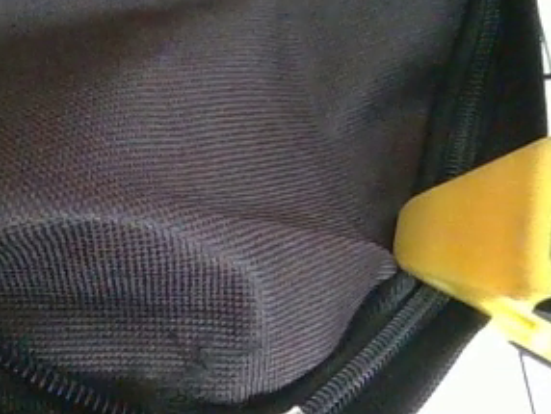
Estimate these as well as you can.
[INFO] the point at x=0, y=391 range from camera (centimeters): 12.4
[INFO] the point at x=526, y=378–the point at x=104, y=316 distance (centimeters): 32.7
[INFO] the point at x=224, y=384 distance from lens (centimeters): 13.5
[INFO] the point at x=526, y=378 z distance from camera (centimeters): 41.5
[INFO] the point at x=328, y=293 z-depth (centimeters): 15.1
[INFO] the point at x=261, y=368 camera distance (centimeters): 13.5
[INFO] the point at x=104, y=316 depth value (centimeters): 14.1
